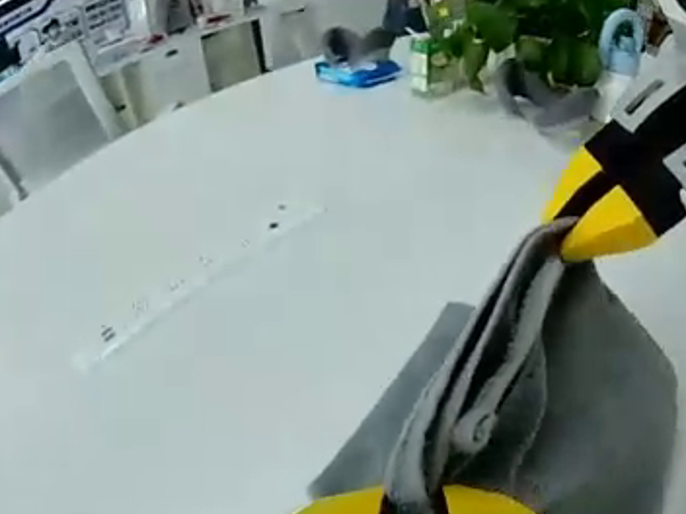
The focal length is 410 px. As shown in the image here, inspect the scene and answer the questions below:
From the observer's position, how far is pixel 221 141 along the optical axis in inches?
25.21

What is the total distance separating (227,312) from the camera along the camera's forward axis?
340mm

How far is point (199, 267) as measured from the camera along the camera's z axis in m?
0.391

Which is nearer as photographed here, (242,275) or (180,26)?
(242,275)

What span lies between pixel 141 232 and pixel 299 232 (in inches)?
8.38

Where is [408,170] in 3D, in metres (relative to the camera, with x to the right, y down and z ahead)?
(0.075, -0.104, 0.480)

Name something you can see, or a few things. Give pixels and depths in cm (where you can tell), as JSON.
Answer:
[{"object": "grey towel", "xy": [571, 409]}, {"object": "white worktop", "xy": [114, 409], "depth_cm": 27.8}, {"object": "worktop stand green plants", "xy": [533, 10], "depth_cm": 49.8}]

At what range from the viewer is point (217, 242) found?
41.9cm

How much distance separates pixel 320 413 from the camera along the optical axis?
0.256 m

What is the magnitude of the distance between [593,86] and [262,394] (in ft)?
2.069

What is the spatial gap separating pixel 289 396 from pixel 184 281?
0.177m

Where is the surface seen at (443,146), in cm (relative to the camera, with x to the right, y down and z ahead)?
(12.7, -14.7, 52.1)

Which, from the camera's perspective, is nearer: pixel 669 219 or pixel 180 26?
pixel 669 219

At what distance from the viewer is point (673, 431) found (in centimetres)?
18.2

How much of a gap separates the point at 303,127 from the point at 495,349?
559 mm

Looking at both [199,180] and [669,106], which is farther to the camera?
[199,180]

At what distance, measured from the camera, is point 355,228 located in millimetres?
402

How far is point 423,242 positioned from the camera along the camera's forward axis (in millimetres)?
374
